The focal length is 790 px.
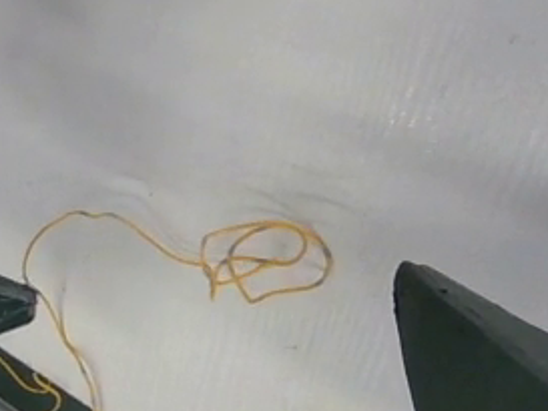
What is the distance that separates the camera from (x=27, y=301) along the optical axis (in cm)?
22.9

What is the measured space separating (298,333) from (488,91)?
107 mm

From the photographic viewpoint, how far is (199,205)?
0.305 meters

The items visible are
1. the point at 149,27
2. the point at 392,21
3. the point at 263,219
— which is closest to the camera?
the point at 392,21

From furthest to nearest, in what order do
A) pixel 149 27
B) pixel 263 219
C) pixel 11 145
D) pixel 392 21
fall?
pixel 11 145
pixel 149 27
pixel 263 219
pixel 392 21

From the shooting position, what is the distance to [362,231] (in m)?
0.273

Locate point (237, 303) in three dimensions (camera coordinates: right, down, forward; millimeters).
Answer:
(-14, 37, 299)

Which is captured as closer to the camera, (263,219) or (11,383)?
(263,219)

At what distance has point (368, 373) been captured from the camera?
27.5 cm

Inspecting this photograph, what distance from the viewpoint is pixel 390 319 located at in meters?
0.270

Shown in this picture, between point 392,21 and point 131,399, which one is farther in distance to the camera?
point 131,399

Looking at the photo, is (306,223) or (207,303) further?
(207,303)

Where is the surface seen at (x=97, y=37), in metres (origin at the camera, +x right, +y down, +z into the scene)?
(-0.075, -0.071, 0.325)

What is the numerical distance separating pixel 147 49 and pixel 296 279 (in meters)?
0.111

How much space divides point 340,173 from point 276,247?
3.7 cm

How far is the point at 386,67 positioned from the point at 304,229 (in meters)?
0.064

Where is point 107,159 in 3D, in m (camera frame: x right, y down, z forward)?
(-0.071, -0.020, 0.326)

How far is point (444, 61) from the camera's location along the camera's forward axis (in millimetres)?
257

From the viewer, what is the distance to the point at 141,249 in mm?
320

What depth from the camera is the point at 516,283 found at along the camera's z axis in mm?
250

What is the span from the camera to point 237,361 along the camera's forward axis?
11.82 inches

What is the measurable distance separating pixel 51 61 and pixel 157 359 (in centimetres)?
13.8

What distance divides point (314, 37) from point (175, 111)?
0.065 meters
